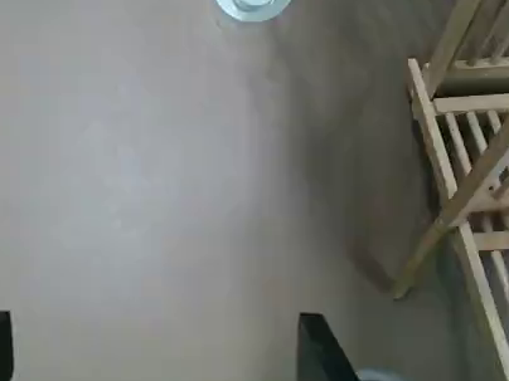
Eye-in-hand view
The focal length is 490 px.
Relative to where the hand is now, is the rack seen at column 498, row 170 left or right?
right
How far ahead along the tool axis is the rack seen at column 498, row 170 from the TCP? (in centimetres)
23.2
